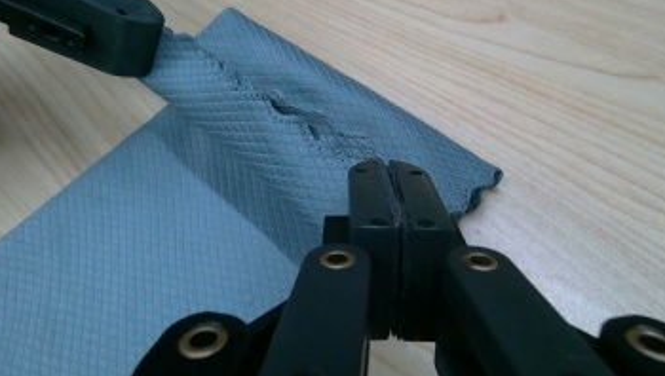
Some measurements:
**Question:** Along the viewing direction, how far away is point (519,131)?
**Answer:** Point (519,131) is at a depth of 15.0 centimeters.

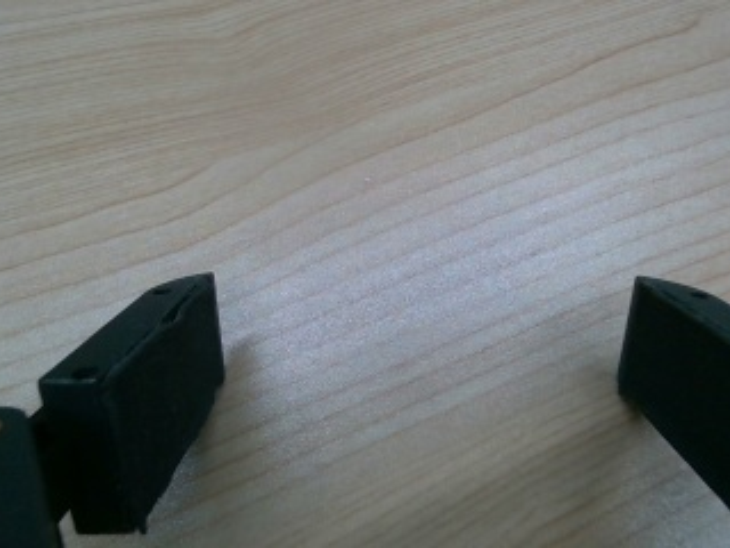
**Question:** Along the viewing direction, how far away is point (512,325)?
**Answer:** Point (512,325) is at a depth of 10.6 centimeters.

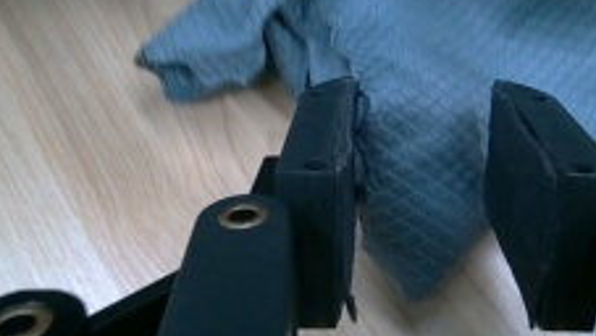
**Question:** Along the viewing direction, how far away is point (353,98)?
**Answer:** Point (353,98) is at a depth of 9.4 centimeters.

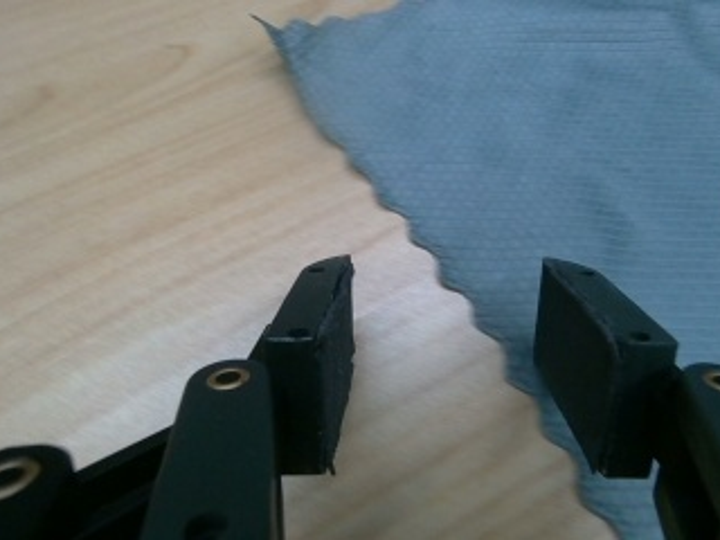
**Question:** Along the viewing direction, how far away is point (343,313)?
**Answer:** Point (343,313) is at a depth of 8.7 centimeters.

